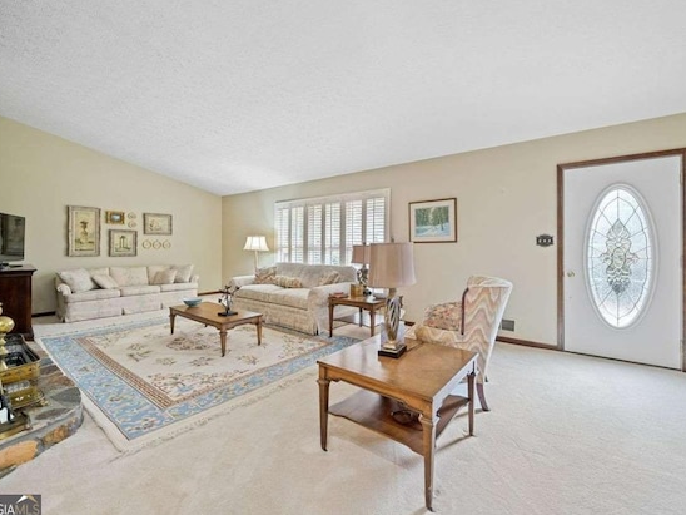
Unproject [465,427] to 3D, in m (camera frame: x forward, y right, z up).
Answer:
(2.12, 0.83, -1.15)

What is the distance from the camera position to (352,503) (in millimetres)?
1552

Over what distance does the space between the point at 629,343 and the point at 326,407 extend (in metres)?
3.31

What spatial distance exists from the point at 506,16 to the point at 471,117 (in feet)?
4.34

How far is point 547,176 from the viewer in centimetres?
358

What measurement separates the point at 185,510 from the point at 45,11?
4.05m

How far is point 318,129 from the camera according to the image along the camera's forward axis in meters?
4.17

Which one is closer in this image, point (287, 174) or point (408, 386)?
point (408, 386)

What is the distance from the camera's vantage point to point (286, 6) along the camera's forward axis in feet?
7.71

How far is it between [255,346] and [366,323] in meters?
1.80

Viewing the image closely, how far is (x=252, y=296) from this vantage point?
5.36 metres

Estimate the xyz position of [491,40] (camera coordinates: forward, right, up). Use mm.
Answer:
(2287, 1110, 1614)

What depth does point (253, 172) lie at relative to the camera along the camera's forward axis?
6095 millimetres

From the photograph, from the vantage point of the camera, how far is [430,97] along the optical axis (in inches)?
123

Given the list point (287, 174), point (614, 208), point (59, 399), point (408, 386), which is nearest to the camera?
point (408, 386)

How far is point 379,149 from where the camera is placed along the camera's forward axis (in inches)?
178

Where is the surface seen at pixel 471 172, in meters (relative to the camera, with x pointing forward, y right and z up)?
(4.17, 1.74, 1.15)

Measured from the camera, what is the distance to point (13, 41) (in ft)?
11.1

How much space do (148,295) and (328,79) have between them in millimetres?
5200

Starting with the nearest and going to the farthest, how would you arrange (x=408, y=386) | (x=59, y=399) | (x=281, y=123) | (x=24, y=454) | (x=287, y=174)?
(x=408, y=386) → (x=24, y=454) → (x=59, y=399) → (x=281, y=123) → (x=287, y=174)

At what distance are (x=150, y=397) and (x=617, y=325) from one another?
4.49 m

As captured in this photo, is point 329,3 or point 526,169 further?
point 526,169
